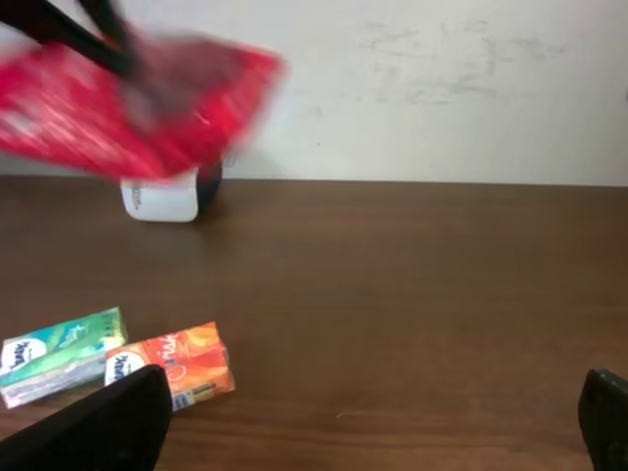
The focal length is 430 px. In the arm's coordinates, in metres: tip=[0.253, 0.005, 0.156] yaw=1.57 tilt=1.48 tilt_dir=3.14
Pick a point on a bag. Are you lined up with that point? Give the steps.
Bag: pixel (117, 106)
Where the gripper would land if it went straight down: below the picture
Error right in the picture ≈ -0.126 m
Error up in the picture ≈ 0.144 m
Picture right, in the arm's axes = (cos(yaw), sin(yaw)) = (cos(1.57), sin(1.57)) = (0.001, 1.000)
Picture up, in the arm's axes = (-sin(yaw), cos(yaw)) = (-1.000, 0.001)
Move = error right × picture right + error up × picture up = -0.126 × (0.001, 1.000) + 0.144 × (-1.000, 0.001) = (-0.144, -0.126) m
Goal = tip + move = (0.253, 0.005) + (-0.144, -0.126) = (0.109, -0.121) m
Distance to move = √((-0.144)² + (-0.126)²) = 0.191 m
Lined up (within 0.02 m)? 0.191 ≥ 0.02, so no
